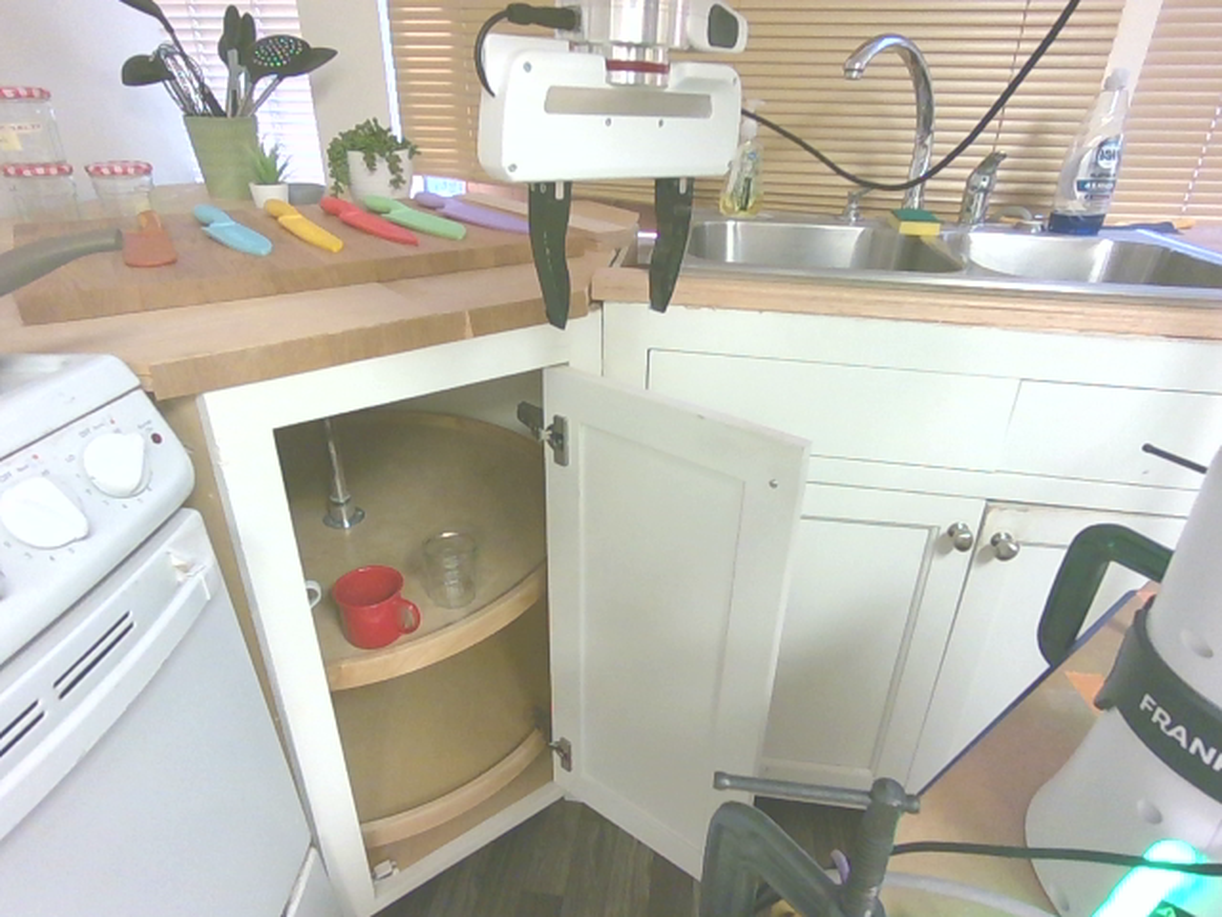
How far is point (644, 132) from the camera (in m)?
0.494
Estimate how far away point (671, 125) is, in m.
0.504
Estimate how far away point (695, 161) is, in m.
0.529
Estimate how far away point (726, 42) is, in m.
0.488
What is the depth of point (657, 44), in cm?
44.7
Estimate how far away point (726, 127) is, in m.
0.533
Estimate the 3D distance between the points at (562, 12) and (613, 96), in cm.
5.6
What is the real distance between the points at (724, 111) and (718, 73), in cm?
2.8
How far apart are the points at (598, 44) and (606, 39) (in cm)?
1.3
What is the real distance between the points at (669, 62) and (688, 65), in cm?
1.3
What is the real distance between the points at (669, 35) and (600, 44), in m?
0.042
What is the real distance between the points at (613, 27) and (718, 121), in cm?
11.8
